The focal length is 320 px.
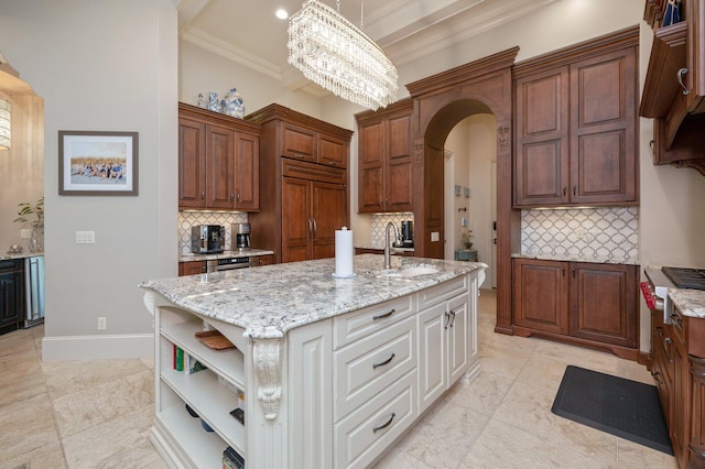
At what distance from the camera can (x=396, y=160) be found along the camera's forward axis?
177 inches

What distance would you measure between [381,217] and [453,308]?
303 centimetres

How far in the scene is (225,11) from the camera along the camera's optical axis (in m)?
3.66

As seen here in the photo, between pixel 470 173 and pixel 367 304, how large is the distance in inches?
217

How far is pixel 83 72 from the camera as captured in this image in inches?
116

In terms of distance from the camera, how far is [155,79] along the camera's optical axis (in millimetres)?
3086

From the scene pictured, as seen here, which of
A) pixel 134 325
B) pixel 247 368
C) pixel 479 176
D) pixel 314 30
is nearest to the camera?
pixel 247 368

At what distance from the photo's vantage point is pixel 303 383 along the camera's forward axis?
1147mm

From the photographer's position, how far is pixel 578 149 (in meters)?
3.09

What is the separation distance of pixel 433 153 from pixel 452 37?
1400 millimetres

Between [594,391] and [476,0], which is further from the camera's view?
[476,0]

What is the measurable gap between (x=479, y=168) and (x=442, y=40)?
269 cm

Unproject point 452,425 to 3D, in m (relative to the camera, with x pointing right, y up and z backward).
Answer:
(0.62, -1.18, -1.94)

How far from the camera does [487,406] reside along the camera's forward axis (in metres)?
2.14

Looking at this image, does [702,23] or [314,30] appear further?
[314,30]

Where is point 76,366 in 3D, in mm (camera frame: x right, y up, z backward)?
(-2474, -1180, -2826)

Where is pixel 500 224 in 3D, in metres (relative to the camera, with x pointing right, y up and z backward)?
(1.65, 0.12, -3.51)

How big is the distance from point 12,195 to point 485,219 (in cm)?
720

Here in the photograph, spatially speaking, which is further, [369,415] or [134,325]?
[134,325]

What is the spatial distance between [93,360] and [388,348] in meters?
3.02

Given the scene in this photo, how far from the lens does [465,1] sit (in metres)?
3.14

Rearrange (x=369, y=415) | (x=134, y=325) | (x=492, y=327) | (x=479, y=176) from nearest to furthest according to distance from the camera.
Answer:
1. (x=369, y=415)
2. (x=134, y=325)
3. (x=492, y=327)
4. (x=479, y=176)

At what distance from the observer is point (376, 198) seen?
472 centimetres
